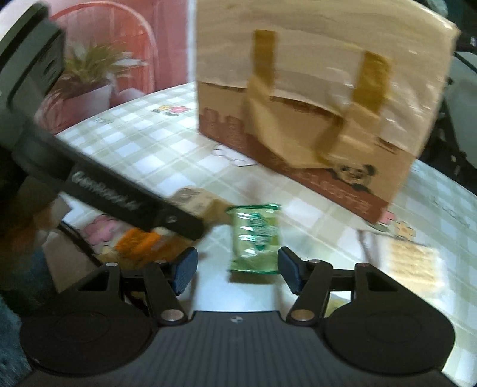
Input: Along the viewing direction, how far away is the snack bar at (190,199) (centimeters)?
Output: The camera is 19.4 centimeters from the snack bar at (190,199).
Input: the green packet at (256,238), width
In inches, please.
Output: Around 1.5 inches, I'd say.
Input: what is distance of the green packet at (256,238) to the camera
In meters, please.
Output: Around 0.179 meters.
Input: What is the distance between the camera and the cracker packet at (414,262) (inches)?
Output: 6.0 inches or so.
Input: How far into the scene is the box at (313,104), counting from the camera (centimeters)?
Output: About 18.6 centimeters from the camera.
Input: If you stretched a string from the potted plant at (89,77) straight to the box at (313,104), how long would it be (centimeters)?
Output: Close to 54.9 centimeters.
